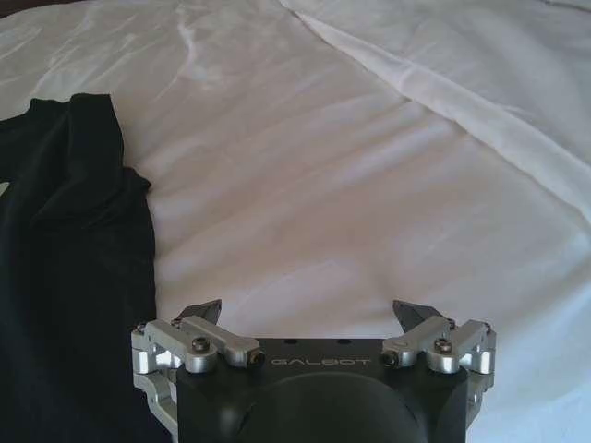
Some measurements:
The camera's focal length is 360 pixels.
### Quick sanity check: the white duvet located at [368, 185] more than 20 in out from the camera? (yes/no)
No.

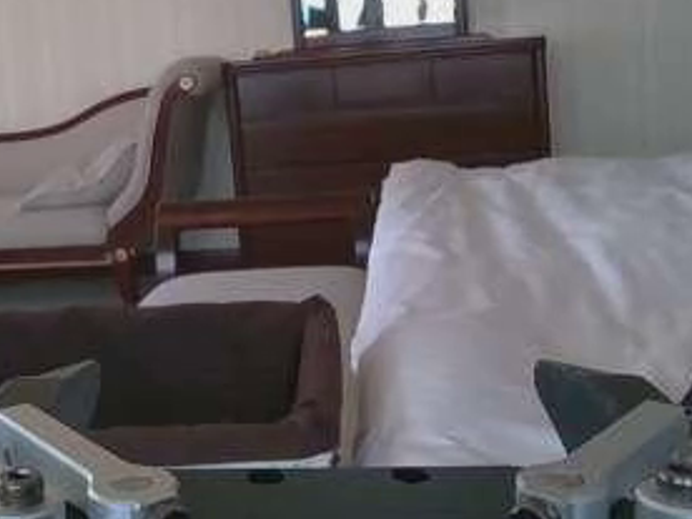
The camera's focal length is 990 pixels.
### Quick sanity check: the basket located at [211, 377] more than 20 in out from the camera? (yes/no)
Yes.

